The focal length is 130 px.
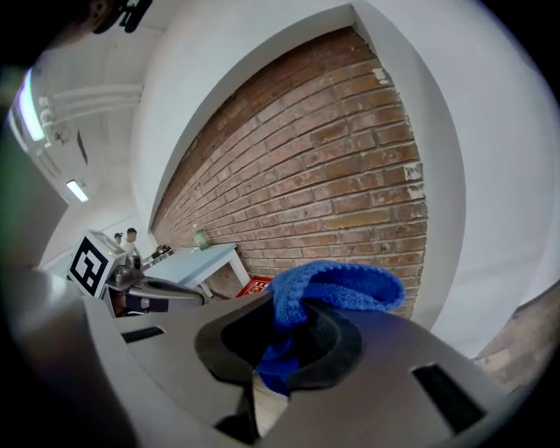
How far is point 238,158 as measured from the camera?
570mm

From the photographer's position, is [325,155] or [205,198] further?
[205,198]

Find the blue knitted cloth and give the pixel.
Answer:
[337,284]

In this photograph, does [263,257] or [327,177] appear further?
[263,257]

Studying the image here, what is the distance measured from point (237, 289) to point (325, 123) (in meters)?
1.297

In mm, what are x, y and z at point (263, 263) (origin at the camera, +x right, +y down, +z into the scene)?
(-104, 232, 764)

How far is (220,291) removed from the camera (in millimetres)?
1391

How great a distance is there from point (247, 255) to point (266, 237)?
0.239 meters

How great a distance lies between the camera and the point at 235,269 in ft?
2.686

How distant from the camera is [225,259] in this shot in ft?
2.443

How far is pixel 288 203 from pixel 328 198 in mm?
163

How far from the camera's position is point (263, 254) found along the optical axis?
2.389ft

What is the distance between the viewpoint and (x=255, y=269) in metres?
0.831

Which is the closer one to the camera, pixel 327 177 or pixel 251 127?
pixel 327 177

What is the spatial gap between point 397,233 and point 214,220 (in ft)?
3.243

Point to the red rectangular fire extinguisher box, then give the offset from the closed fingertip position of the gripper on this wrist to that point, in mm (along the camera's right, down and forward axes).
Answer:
[256, 284], offset (-129, 279, 582)

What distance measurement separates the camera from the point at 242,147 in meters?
0.535

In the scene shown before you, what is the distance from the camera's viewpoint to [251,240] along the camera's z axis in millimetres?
733

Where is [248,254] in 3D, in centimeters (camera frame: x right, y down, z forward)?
(-20.8, 18.4, 80.3)
